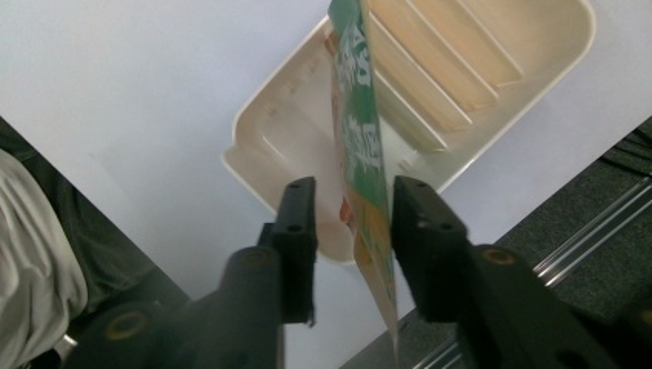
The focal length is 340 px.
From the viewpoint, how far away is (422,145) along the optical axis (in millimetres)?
308

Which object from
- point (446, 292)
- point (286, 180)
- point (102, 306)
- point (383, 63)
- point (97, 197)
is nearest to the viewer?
point (446, 292)

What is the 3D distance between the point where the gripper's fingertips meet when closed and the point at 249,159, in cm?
17.9

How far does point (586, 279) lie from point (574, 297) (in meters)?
0.080

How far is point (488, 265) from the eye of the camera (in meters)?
0.068

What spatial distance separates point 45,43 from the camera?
30.6cm

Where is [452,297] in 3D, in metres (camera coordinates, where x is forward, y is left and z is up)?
(0.079, -0.030, -0.027)

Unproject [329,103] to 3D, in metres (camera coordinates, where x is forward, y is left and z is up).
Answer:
(0.309, -0.004, 0.074)

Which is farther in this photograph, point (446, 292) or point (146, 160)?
point (146, 160)

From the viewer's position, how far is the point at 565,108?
311 millimetres

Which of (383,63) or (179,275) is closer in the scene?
(383,63)

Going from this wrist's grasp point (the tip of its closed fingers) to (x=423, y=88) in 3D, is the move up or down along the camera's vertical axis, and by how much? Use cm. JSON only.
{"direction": "up", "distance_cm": 8.4}

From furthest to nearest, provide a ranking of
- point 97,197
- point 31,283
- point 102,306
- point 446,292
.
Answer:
point 102,306 → point 31,283 → point 97,197 → point 446,292

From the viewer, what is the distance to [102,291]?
486mm

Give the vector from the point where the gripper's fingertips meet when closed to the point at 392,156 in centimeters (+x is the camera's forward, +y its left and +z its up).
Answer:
(20.4, -5.5, 3.3)

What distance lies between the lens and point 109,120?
0.318 meters

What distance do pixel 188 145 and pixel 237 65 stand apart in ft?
0.292

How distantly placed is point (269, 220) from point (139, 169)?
0.449 feet

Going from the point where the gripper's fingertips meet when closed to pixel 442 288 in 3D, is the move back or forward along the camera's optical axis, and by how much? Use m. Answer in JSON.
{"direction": "back", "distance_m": 0.034}

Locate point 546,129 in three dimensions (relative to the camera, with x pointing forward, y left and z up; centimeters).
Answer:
(31.5, -21.0, 5.1)

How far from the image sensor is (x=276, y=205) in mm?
246

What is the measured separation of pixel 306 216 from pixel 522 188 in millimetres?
309

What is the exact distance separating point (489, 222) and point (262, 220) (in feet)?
0.741

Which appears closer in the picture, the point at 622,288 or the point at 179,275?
the point at 179,275

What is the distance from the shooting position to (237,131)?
0.886 ft

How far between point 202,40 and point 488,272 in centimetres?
31.4

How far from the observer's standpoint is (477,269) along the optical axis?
67 mm
